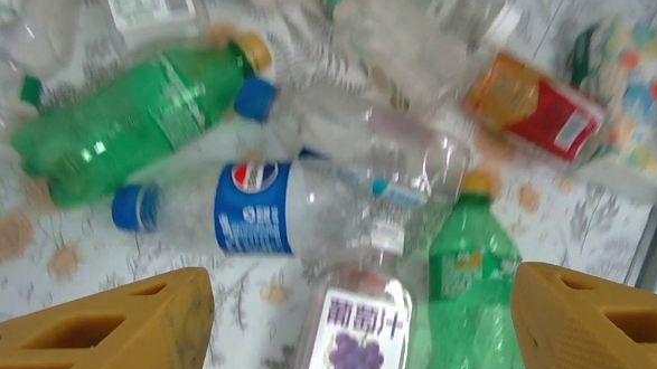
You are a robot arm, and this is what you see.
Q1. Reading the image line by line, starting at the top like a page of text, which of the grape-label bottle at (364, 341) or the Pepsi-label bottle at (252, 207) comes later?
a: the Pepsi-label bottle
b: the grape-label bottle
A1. b

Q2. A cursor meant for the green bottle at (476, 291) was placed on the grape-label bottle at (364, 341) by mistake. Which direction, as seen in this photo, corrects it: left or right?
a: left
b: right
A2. b

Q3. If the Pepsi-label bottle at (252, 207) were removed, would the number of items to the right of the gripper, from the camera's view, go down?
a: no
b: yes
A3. a

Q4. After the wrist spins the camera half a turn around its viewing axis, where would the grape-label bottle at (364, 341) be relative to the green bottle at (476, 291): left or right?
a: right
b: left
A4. a

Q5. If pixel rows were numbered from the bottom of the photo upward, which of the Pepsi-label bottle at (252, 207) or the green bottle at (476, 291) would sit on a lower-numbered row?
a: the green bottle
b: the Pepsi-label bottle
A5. a

